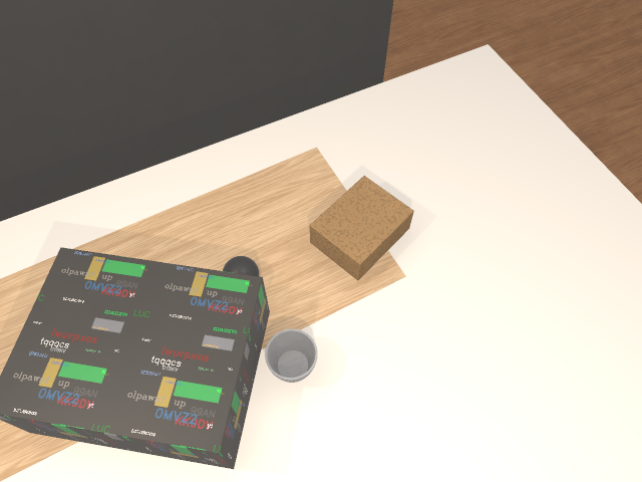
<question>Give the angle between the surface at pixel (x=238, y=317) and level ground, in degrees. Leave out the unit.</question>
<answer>0</answer>
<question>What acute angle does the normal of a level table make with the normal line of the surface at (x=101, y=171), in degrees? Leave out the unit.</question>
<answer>90</answer>
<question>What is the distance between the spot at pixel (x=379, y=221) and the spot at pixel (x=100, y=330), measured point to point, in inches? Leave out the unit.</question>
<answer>12.8</answer>
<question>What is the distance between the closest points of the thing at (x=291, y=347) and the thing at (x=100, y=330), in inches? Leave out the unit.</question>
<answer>0.5</answer>
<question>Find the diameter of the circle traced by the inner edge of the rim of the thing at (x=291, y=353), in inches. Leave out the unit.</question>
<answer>1.9</answer>
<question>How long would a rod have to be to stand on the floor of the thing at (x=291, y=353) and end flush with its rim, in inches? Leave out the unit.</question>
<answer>1.5</answer>
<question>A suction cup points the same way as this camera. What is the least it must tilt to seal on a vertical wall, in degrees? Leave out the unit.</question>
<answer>59</answer>
